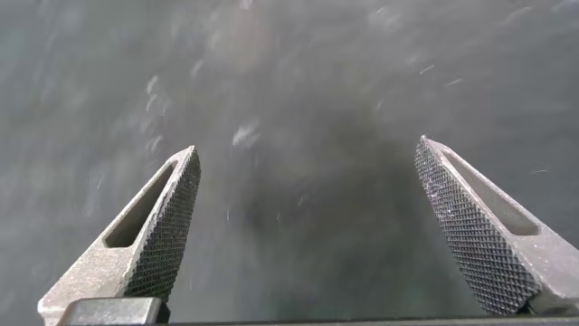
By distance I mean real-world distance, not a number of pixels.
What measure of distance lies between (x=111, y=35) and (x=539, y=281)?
1.092ft

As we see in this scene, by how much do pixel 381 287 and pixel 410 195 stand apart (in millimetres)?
66

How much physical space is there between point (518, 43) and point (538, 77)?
0.037 metres

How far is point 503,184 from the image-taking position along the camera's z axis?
0.207 metres

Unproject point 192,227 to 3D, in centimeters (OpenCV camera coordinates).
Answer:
(-6.2, 4.4, 19.7)

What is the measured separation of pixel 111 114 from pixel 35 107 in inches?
2.60

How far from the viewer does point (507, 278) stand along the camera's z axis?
7.3 centimetres

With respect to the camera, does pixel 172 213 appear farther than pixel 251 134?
No

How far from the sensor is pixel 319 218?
20.0cm

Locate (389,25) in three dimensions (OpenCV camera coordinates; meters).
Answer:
(0.098, -0.126, 0.270)

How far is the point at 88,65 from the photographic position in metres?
0.256

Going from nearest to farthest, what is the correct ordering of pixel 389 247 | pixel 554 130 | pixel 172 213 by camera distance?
pixel 172 213 → pixel 389 247 → pixel 554 130

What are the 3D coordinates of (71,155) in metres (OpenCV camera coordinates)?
(-0.161, -0.005, 0.220)

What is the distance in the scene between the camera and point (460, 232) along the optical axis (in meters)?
0.092

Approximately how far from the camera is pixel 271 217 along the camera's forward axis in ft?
0.656

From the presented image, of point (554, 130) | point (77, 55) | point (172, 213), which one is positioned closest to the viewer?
point (172, 213)

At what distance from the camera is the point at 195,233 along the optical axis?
196mm

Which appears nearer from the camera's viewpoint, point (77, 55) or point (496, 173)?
point (496, 173)

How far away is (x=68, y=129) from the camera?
229 millimetres

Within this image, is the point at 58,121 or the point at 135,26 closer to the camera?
the point at 58,121

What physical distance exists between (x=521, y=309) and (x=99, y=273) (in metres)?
0.101

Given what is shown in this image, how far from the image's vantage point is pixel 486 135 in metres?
0.223

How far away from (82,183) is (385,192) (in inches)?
8.61
